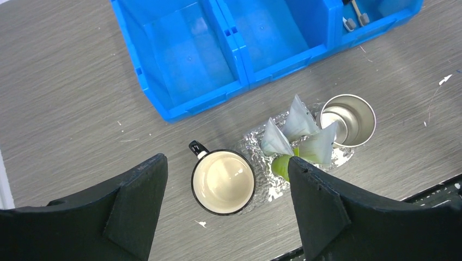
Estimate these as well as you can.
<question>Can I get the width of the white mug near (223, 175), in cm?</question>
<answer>8.6 centimeters</answer>
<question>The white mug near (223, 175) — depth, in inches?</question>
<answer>12.9 inches</answer>
